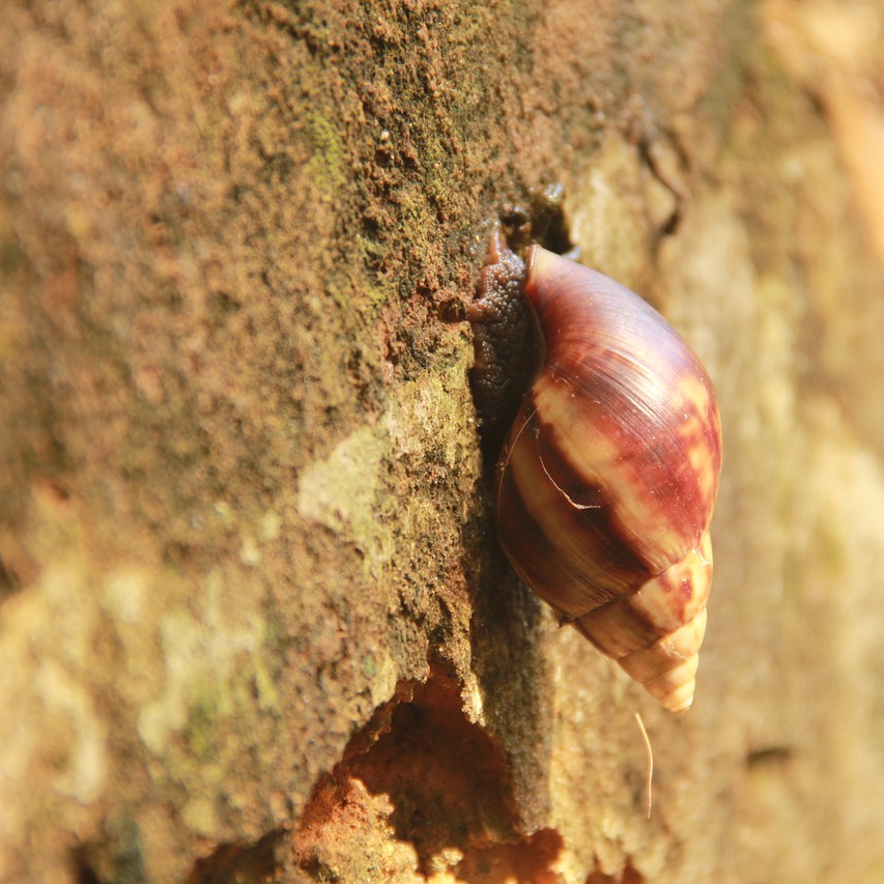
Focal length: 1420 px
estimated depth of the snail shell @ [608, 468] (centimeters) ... 18.8
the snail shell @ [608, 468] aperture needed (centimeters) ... 3.1
